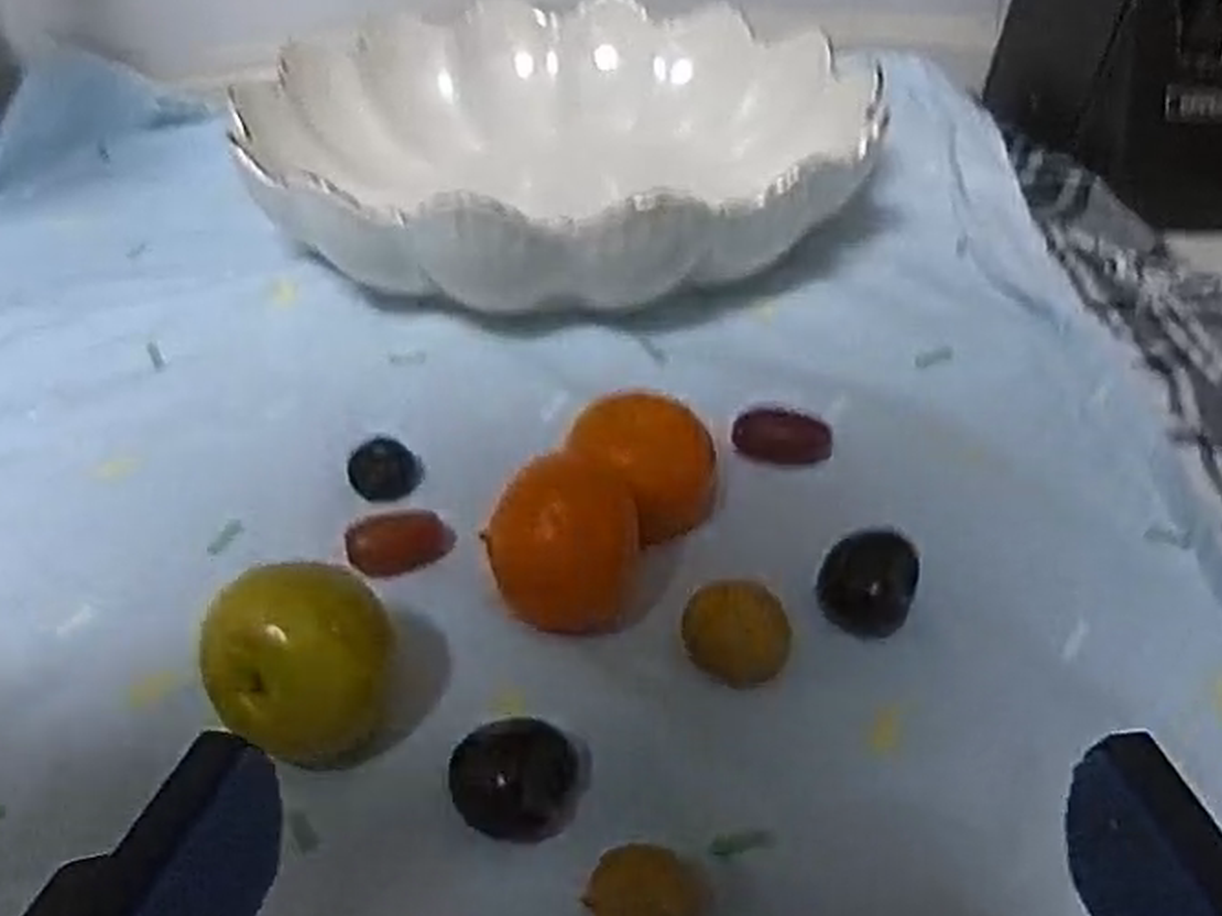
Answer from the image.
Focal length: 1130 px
> What gripper opening do I need for the dark plum located at (513, 779), in cm? No need to be exact. Tell me briefly.
3 cm
> Tell me the distance between the camera and the small orange-yellow fruit located at (645, 898). Answer in cm. No need to be exact. Tell me briefly.
I'd estimate 21 cm.
> Need depth of the white scalloped ceramic bowl located at (559, 162) from the camera. Answer in cm. No need to be exact. Tell me briefly.
Roughly 54 cm from the viewpoint.
